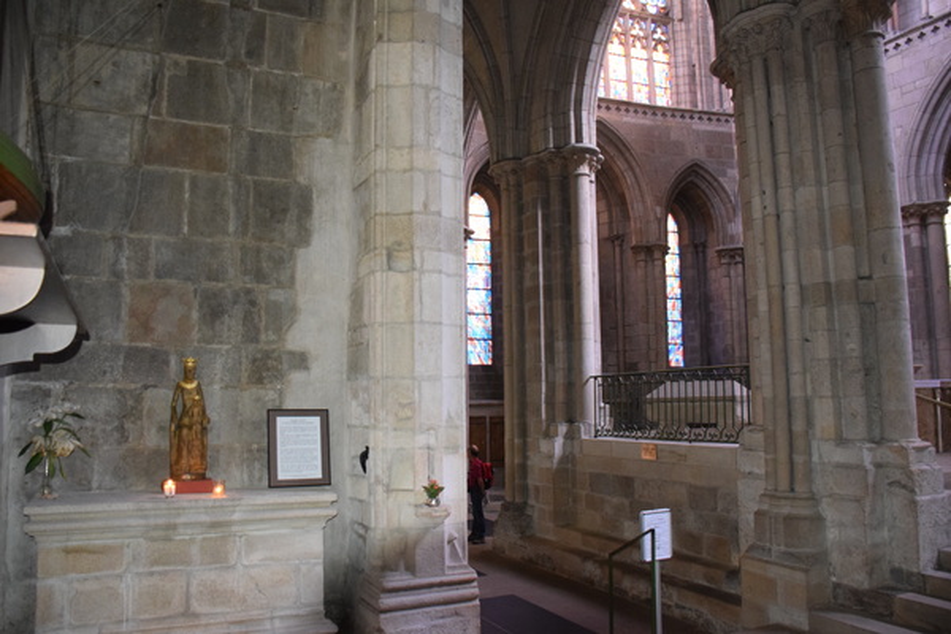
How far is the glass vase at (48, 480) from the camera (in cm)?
480.9
